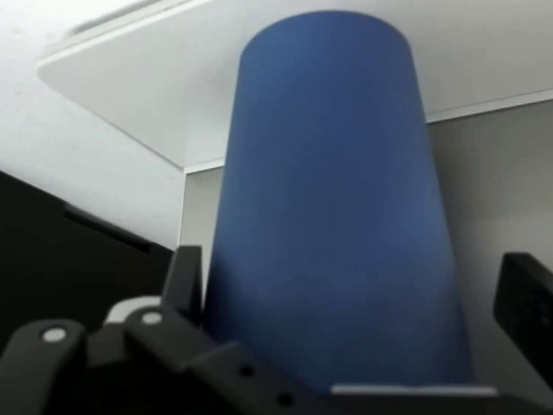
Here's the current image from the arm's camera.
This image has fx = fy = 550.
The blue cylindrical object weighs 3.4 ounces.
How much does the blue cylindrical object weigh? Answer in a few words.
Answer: 3.4 ounces
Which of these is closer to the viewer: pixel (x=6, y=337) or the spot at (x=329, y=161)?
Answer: The nearer one is the spot at (x=329, y=161).
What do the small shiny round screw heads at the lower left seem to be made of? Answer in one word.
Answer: Metal
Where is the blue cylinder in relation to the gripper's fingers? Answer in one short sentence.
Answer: The blue cylinder is between the two black gripper fingers.
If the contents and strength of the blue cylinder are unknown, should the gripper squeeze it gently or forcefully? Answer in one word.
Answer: Gently
